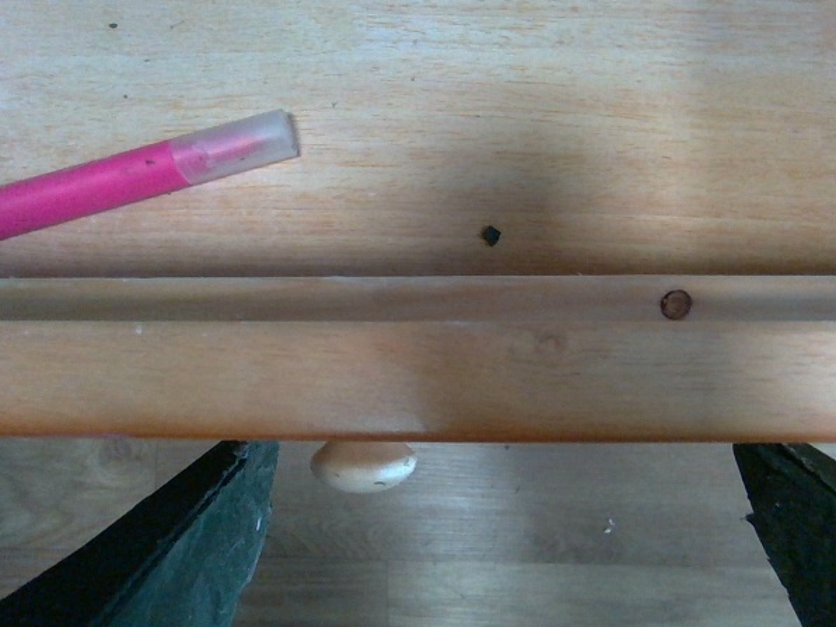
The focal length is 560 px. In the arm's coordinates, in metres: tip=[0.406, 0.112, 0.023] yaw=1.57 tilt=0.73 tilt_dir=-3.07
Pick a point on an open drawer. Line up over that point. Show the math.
Open drawer: pixel (448, 361)
Where the gripper would land: (492, 422)
Offset right in the image ≈ -0.006 m
Offset up in the image ≈ 0.008 m
Image right, in the arm's axes = (cos(yaw), sin(yaw)) = (cos(1.57), sin(1.57)) = (0.001, 1.000)
Image up, in the arm's axes = (-sin(yaw), cos(yaw)) = (-1.000, 0.001)
Move = offset right × image right + offset up × image up = -0.006 × (0.001, 1.000) + 0.008 × (-1.000, 0.001) = (-0.008, -0.006) m
Target = tip + move = (0.406, 0.112) + (-0.008, -0.006) = (0.398, 0.106) m
Length of the move = √((-0.008)² + (-0.006)²) = 0.010 m
Lined up already (within 0.02 m)? 0.010 < 0.02, so yes
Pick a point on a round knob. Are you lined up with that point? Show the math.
Round knob: pixel (366, 465)
Where the gripper would land: (492, 422)
Offset right in the image ≈ -0.028 m
Offset up in the image ≈ -0.010 m
Image right, in the arm's axes = (cos(yaw), sin(yaw)) = (cos(1.57), sin(1.57)) = (0.001, 1.000)
Image up, in the arm's axes = (-sin(yaw), cos(yaw)) = (-1.000, 0.001)
Move = offset right × image right + offset up × image up = -0.028 × (0.001, 1.000) + (-0.010) × (-1.000, 0.001) = (0.010, -0.028) m
Target = tip + move = (0.406, 0.112) + (0.010, -0.028) = (0.416, 0.084) m
Length of the move = √(0.010² + (-0.028)²) = 0.030 m
Lined up (within 0.02 m)? 0.030 ≥ 0.02, so no
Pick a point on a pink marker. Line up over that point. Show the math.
Pink marker: pixel (142, 175)
Where the gripper would land: (492, 422)
Offset right in the image ≈ -0.101 m
Offset up in the image ≈ 0.067 m
Image right, in the arm's axes = (cos(yaw), sin(yaw)) = (cos(1.57), sin(1.57)) = (0.001, 1.000)
Image up, in the arm's axes = (-sin(yaw), cos(yaw)) = (-1.000, 0.001)
Move = offset right × image right + offset up × image up = -0.101 × (0.001, 1.000) + 0.067 × (-1.000, 0.001) = (-0.067, -0.101) m
Target = tip + move = (0.406, 0.112) + (-0.067, -0.101) = (0.339, 0.011) m
Length of the move = √((-0.067)² + (-0.101)²) = 0.121 m
Lined up already (within 0.02 m)? 0.121 ≥ 0.02, so no
